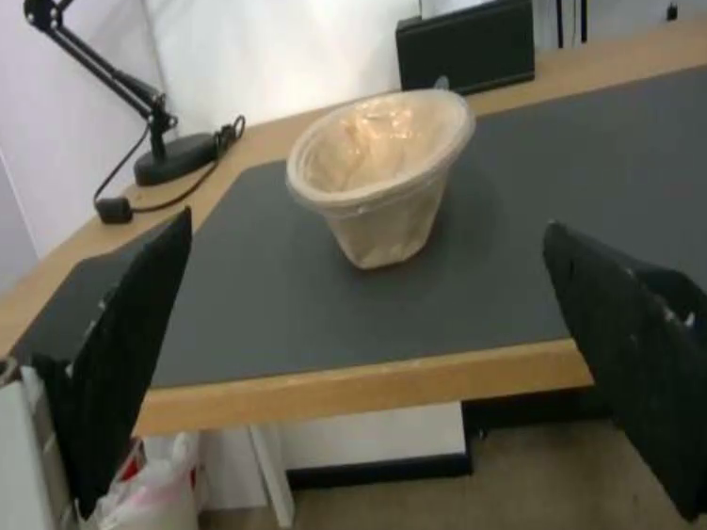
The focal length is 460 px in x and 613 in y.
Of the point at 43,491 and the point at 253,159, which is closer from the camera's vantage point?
the point at 43,491

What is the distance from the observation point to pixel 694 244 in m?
0.311

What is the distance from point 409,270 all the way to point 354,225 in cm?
6.2

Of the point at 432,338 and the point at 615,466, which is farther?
the point at 615,466

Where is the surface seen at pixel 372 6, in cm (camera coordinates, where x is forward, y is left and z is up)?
(82.1, -3.5, 35.4)

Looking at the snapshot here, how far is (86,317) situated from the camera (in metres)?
0.084

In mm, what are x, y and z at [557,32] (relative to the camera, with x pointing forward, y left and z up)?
(2547, -1135, 970)

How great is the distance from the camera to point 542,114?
550 mm

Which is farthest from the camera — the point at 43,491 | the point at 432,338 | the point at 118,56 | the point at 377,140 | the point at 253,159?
the point at 118,56

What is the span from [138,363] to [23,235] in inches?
46.69

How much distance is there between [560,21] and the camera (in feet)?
8.236

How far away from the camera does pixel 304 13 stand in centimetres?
83.7

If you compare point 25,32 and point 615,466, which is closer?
point 25,32

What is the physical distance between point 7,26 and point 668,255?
1155 mm

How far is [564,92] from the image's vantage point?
0.605 meters

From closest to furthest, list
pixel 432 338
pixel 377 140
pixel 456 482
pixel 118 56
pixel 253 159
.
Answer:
1. pixel 432 338
2. pixel 377 140
3. pixel 253 159
4. pixel 118 56
5. pixel 456 482

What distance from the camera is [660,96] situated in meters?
0.514

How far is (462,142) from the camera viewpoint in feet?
1.095

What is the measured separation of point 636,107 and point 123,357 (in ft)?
1.851

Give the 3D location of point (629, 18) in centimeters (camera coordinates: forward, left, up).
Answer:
(258.5, -154.8, 104.0)

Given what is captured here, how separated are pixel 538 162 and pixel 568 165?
0.089 ft

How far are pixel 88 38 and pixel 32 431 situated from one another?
99.6 centimetres

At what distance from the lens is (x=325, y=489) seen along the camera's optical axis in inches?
50.61
